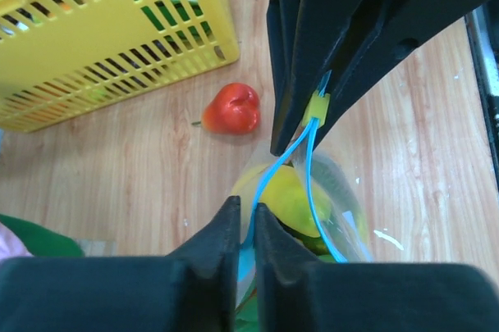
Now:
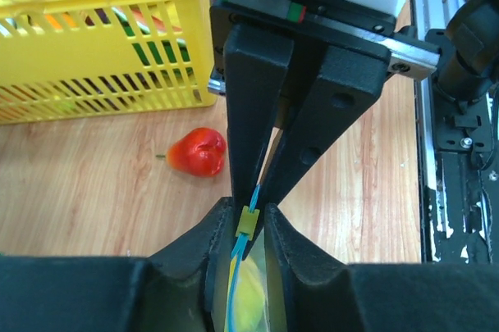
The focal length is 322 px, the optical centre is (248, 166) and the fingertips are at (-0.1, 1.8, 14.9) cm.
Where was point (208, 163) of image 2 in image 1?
[243, 118]
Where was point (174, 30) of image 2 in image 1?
out of view
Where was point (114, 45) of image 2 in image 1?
[124, 14]
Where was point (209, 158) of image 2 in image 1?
[244, 112]
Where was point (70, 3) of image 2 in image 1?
out of view
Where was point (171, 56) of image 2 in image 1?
[182, 14]
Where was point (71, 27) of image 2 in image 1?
[79, 4]
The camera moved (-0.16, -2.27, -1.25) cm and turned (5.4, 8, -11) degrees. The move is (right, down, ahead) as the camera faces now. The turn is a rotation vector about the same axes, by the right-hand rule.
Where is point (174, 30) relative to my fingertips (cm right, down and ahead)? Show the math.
Match in image 1: out of view, so can't triangulate
Depth: about 30.6 cm
Right of the camera: about -7.1 cm
Down from the camera: about -13.1 cm
From the fingertips = (right, down, depth) - fingertips = (-7.1, -13.1, 30.6) - (-0.1, 1.8, 14.9) = (-7.0, -14.9, 15.7) cm
Between the fingers? no
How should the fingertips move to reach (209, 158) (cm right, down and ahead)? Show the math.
Match in image 1: (244, 112)
Lens distortion: small
Without the rotation = (244, 112) rotated by (-5.4, -8, 11) degrees = (207, 138)
Shift in y = 138 - 158 = -20 px
Pixels from centre = 138 - 166 = -28 px
Depth = (focal length * move down - pixels from centre * move ahead) / shift = (322 * (-2.27) - (-28) * (-1.25)) / (-20) = (-730.94 - 35) / (-20) = -765.94 / (-20) = 38.3 cm
Right of the camera = (x - centre x) * depth / focal length = (209 - 248) * 38.3 / 322 = -4.6 cm
Down from the camera = (y - centre y) * depth / focal length = (158 - 166) * 38.3 / 322 = -1.0 cm
From the fingertips = (right, down, depth) - fingertips = (-4.6, -1.0, 38.3) - (-0.1, 1.8, 14.9) = (-4.5, -2.8, 23.4) cm
Between the fingers? no
